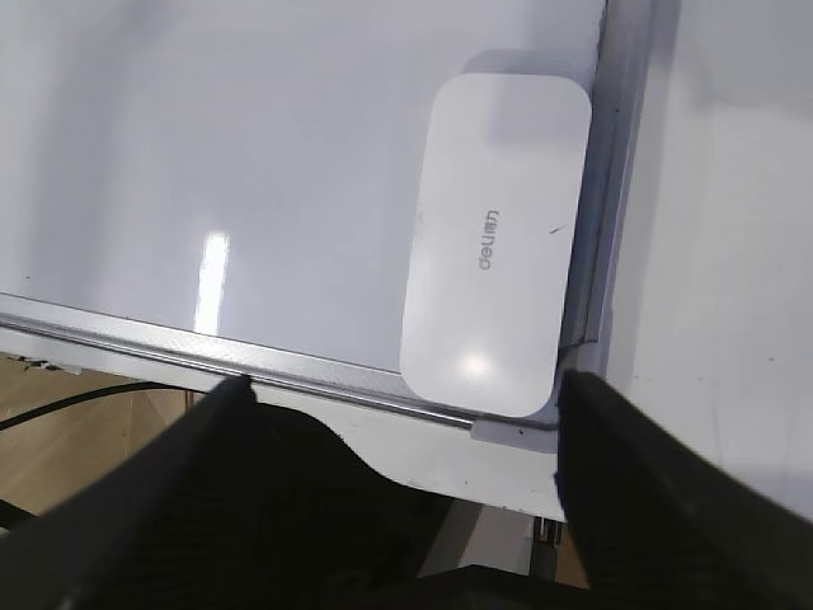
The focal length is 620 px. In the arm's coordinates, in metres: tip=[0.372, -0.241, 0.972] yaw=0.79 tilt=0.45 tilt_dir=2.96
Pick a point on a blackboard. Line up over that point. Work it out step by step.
Blackboard: pixel (189, 191)
Spot straight below the gripper: (480, 330)
Offset right in the image ≈ -0.149 m
Offset up in the image ≈ 0.059 m
Image right, in the arm's axes = (cos(yaw), sin(yaw)) = (cos(0.79), sin(0.79)) = (0.704, 0.710)
Image up, in the arm's axes = (-sin(yaw), cos(yaw)) = (-0.710, 0.704)
Move = offset right * image right + offset up * image up = -0.149 * (0.704, 0.710) + 0.059 * (-0.710, 0.704) = (-0.147, -0.064) m
Goal = tip + move = (0.372, -0.241) + (-0.147, -0.064) = (0.225, -0.305) m
Distance to move = sqrt((-0.147)^2 + (-0.064)^2) = 0.160 m
Lined up before the move (within 0.02 m)? 0.160 >= 0.02, so no
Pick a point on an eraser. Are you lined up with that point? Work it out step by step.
Eraser: pixel (499, 243)
Spot straight below the gripper: (480, 330)
Offset right in the image ≈ 0.007 m
Offset up in the image ≈ 0.034 m
Image right, in the arm's axes = (cos(yaw), sin(yaw)) = (cos(0.79), sin(0.79)) = (0.704, 0.710)
Image up, in the arm's axes = (-sin(yaw), cos(yaw)) = (-0.710, 0.704)
Move = offset right * image right + offset up * image up = 0.007 * (0.704, 0.710) + 0.034 * (-0.710, 0.704) = (-0.019, 0.029) m
Goal = tip + move = (0.372, -0.241) + (-0.019, 0.029) = (0.353, -0.212) m
Distance to move = sqrt((-0.019)^2 + 0.029^2) = 0.035 m
Lined up (within 0.02 m)? 0.035 >= 0.02, so no
